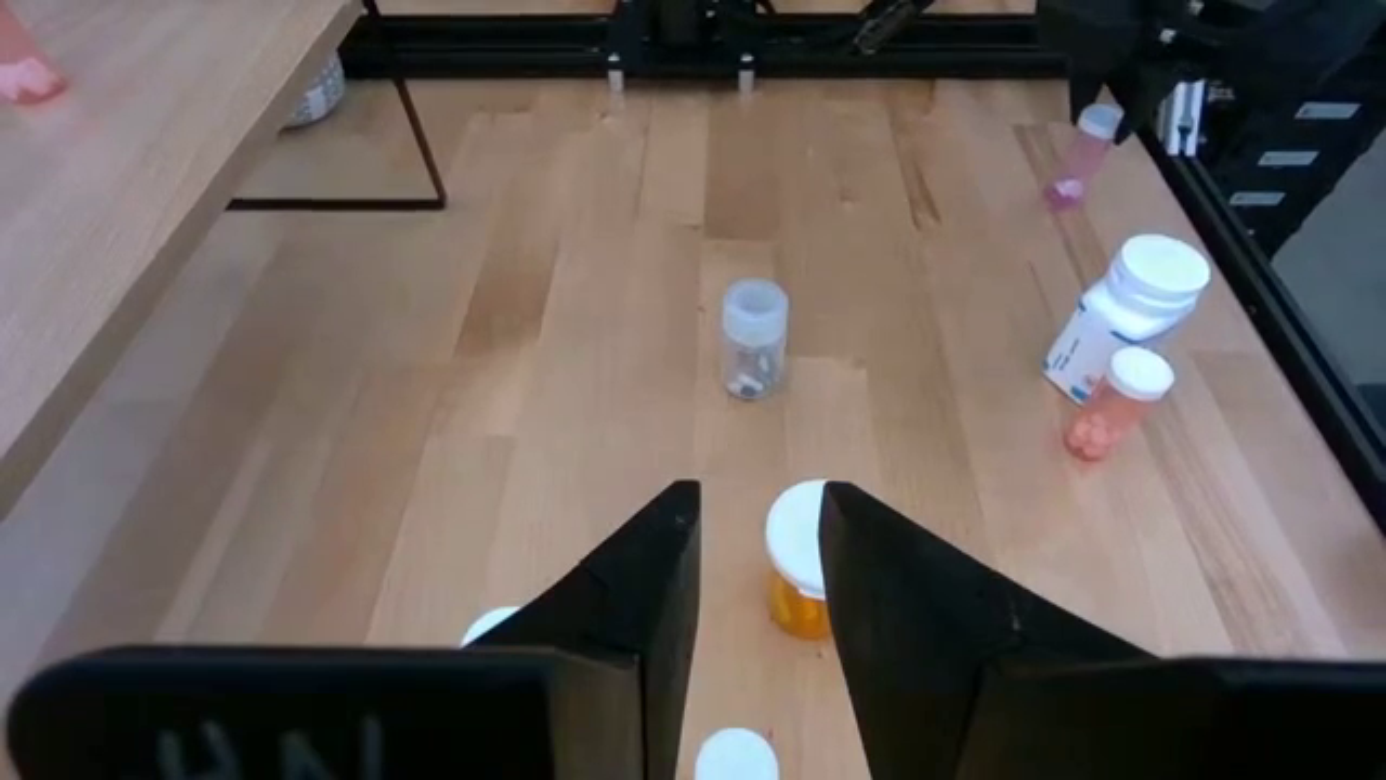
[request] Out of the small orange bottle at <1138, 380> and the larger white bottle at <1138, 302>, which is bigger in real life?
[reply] The larger white bottle.
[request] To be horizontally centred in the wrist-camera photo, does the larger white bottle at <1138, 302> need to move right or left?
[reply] Left.
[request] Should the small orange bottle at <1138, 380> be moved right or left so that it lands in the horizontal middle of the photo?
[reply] Left.
